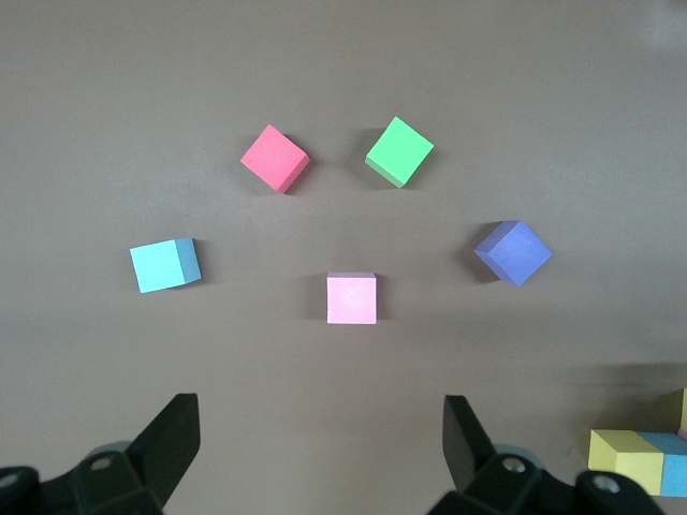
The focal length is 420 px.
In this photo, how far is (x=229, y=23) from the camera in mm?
556

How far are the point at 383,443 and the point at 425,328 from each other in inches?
7.22

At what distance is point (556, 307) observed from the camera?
0.593 meters

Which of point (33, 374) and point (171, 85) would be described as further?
point (33, 374)

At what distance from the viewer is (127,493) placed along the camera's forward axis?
97mm

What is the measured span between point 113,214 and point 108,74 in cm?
19.0

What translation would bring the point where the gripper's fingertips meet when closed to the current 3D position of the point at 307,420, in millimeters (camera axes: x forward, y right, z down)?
(446, -48, 170)

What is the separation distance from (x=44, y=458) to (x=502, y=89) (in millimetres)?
850

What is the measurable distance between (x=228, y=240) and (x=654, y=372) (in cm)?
64.5

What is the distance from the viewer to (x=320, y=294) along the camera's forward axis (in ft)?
1.942

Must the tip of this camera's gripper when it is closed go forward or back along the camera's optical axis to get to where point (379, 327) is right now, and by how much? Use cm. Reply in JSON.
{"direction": "forward", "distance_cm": 43.2}

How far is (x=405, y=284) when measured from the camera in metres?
0.591

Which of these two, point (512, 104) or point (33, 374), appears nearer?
point (512, 104)

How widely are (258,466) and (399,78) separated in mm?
593

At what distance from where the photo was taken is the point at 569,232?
1.911ft

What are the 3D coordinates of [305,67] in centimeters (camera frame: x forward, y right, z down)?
(56.2, -5.6, -26.5)

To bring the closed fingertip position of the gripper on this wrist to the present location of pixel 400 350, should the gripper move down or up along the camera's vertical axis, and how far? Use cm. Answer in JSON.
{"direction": "down", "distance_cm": 6.5}

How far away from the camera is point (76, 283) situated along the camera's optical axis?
0.591 m

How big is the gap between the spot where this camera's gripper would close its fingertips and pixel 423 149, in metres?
0.416

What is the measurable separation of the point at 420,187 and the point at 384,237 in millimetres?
85

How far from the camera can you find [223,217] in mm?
582

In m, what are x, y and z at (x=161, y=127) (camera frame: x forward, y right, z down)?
(0.570, -0.255, -0.186)

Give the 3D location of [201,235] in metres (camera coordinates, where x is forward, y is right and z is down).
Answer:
(0.584, -0.205, -0.037)

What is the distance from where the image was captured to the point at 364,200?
1.901 ft
